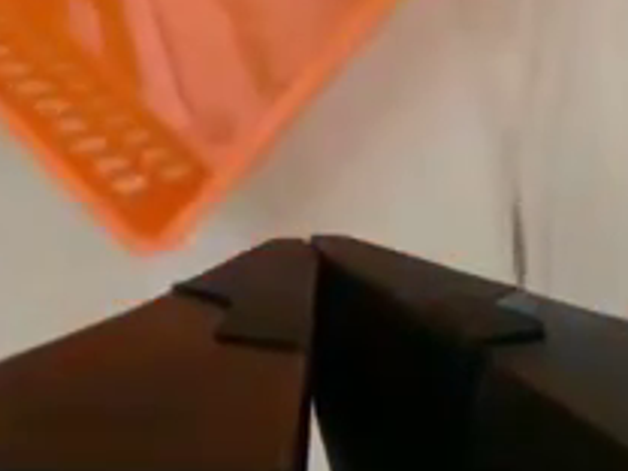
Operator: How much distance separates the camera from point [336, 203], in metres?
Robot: 0.287 metres
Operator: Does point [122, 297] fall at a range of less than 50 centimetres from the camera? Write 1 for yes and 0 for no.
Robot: 1
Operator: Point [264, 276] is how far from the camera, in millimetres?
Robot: 87 millimetres
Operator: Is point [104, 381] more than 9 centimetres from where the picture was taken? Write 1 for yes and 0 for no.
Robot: 0
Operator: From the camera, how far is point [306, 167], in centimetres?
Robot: 28.8 centimetres
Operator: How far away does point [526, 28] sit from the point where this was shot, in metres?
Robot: 0.282 metres
